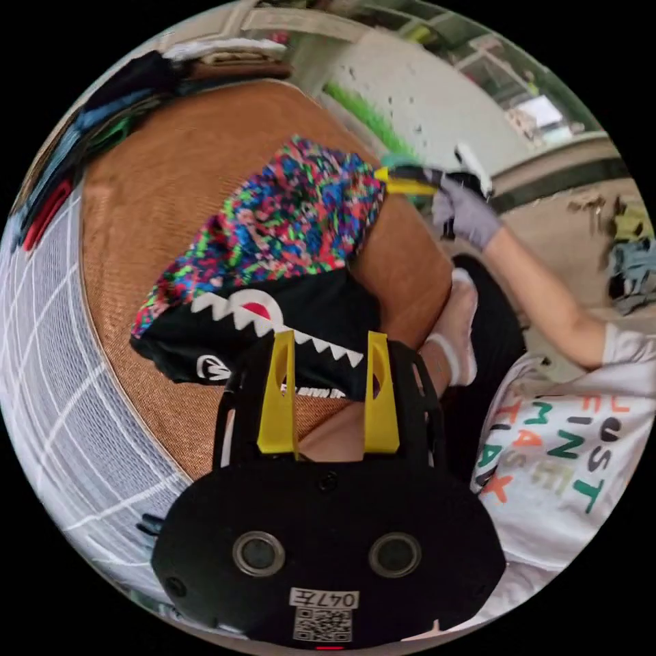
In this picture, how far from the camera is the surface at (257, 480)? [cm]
4.6 cm

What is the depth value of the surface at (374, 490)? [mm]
44 mm

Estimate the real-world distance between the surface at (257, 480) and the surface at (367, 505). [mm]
33 mm

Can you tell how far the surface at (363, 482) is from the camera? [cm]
4.6 cm

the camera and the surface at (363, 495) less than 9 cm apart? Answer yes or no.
Yes

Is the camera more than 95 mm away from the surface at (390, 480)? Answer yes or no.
No

